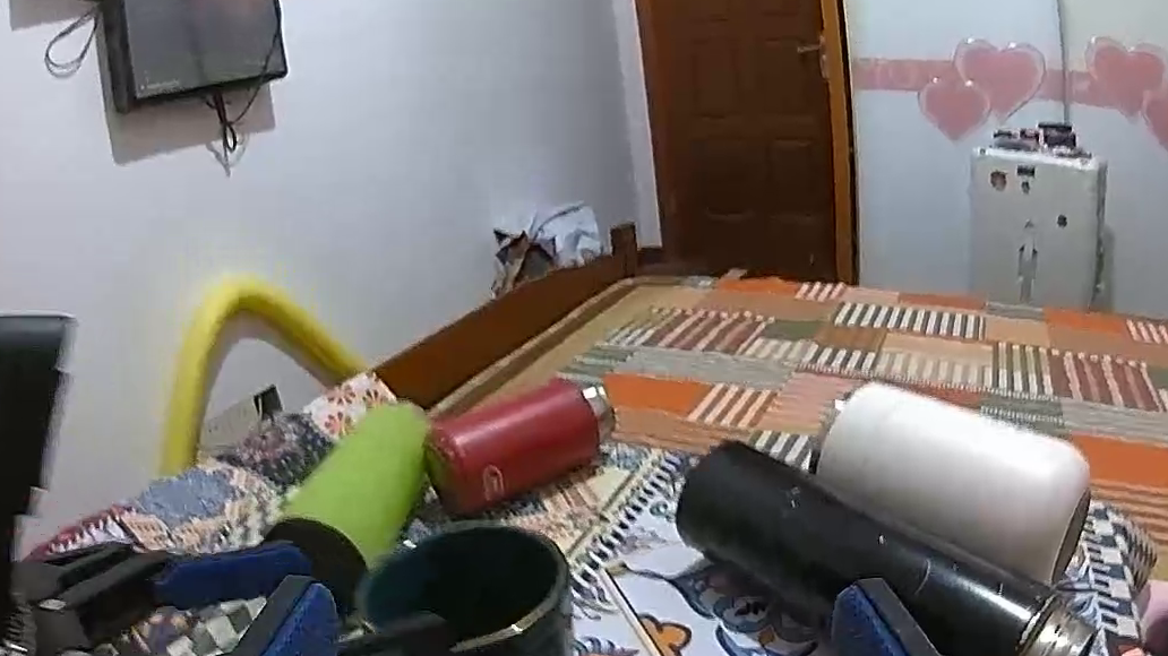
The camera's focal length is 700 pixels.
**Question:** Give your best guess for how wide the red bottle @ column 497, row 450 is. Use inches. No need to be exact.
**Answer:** Roughly 2 inches.

